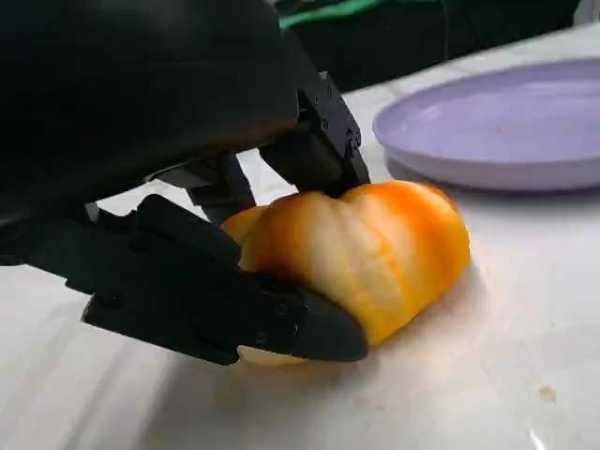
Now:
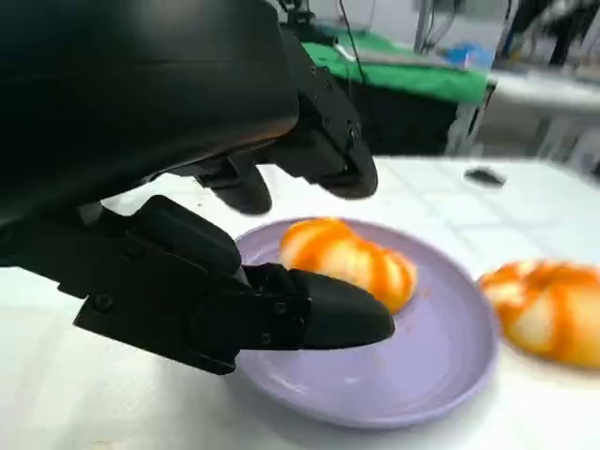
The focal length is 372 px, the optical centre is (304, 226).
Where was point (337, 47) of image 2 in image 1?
out of view
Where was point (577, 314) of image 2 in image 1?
out of view
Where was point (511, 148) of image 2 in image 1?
out of view
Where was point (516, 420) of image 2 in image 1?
out of view
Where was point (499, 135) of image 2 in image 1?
out of view
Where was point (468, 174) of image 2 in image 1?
out of view
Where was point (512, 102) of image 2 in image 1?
out of view
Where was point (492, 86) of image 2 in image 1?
out of view
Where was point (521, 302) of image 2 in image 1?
out of view
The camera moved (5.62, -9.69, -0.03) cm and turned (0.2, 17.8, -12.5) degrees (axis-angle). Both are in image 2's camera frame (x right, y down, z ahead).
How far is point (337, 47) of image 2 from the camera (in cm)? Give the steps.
Match in image 1: out of view, so can't triangulate
Depth by eye ≈ 100.4 cm
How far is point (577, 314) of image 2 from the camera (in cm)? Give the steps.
Match in image 1: out of view, so can't triangulate
Depth by eye ≈ 24.3 cm
